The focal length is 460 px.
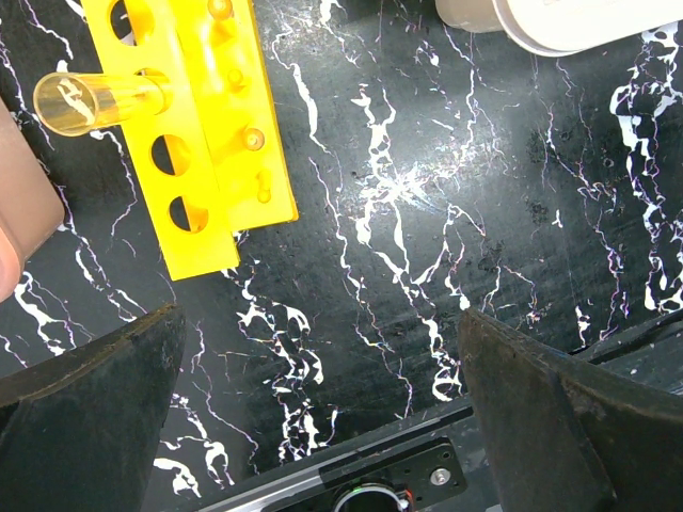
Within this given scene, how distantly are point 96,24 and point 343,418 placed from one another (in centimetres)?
34.7

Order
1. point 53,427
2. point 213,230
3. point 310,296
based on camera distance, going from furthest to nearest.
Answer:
point 310,296, point 213,230, point 53,427

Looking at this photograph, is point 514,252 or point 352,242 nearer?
point 352,242

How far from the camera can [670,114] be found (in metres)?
0.363

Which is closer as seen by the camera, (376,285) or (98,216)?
(98,216)

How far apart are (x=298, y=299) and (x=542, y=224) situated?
0.679 ft

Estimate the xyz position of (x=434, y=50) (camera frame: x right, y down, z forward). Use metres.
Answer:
(0.064, -0.142, 0.321)

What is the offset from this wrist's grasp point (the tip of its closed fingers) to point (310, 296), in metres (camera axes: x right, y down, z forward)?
(-0.018, 0.013, 0.221)

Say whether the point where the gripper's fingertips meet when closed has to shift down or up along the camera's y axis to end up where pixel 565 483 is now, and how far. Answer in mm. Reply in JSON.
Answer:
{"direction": "down", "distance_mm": 22}

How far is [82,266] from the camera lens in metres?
0.335

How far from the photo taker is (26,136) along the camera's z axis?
30.0 centimetres

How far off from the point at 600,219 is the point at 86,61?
400 mm

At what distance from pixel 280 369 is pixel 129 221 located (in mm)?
169

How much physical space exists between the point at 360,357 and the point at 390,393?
4.8 cm

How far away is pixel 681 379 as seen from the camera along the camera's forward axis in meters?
0.458

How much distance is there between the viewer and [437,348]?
40.4 centimetres

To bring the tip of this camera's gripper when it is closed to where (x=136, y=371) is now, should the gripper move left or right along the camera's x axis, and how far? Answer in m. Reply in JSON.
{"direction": "left", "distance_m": 0.043}

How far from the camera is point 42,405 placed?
7.4 cm

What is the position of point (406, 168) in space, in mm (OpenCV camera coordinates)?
(48, -65, 346)

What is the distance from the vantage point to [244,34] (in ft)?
0.944

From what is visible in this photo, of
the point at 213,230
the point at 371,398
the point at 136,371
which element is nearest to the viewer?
the point at 136,371

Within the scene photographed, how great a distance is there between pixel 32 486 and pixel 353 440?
38.3 centimetres

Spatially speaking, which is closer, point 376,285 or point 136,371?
point 136,371

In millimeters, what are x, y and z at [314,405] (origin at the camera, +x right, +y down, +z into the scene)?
(-24, 133, 406)

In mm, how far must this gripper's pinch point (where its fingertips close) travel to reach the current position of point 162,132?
140

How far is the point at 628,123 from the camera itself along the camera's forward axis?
0.360 meters

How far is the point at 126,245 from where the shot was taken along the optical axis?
33.5 centimetres
